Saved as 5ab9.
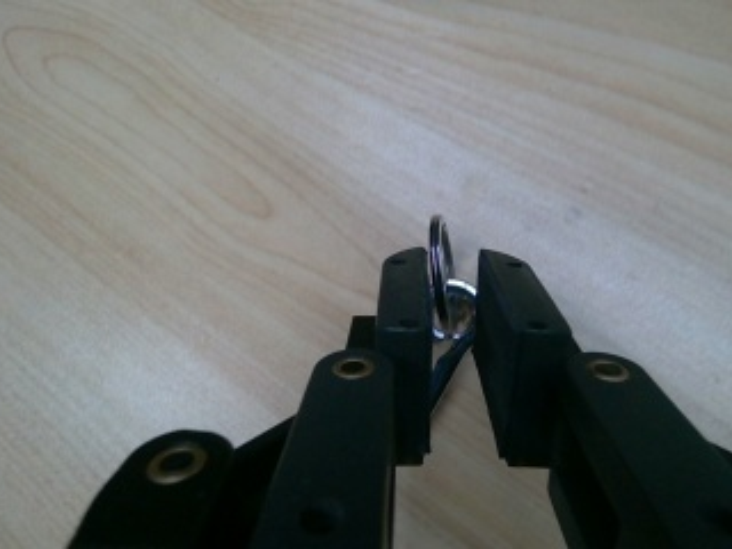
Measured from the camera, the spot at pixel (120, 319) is 14 centimetres away.
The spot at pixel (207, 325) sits 14 centimetres from the camera.
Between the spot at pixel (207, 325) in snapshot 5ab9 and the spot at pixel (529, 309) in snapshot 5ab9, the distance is 9 centimetres.
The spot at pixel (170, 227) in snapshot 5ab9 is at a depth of 15 centimetres.
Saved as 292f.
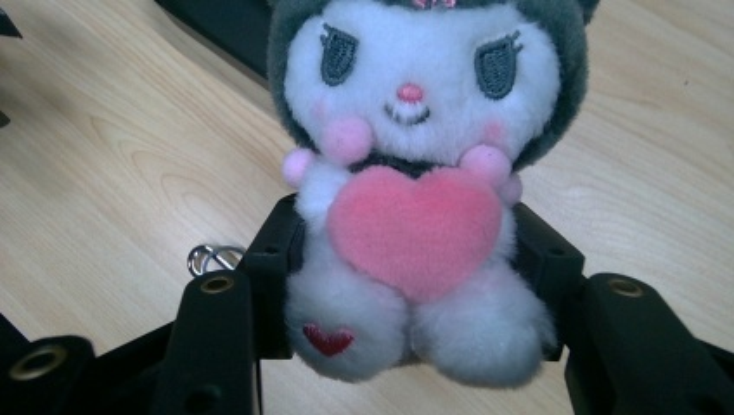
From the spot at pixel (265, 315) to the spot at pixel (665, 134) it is 27 centimetres.
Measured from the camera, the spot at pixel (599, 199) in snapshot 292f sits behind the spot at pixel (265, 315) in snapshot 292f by 15 centimetres.
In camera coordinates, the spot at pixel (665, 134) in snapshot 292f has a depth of 23 centimetres.
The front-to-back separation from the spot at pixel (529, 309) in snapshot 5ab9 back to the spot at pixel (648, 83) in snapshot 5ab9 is 6 centimetres.
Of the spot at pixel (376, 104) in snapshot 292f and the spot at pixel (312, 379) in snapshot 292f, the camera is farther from the spot at pixel (312, 379) in snapshot 292f.
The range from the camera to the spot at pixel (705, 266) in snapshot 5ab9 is 12 centimetres.
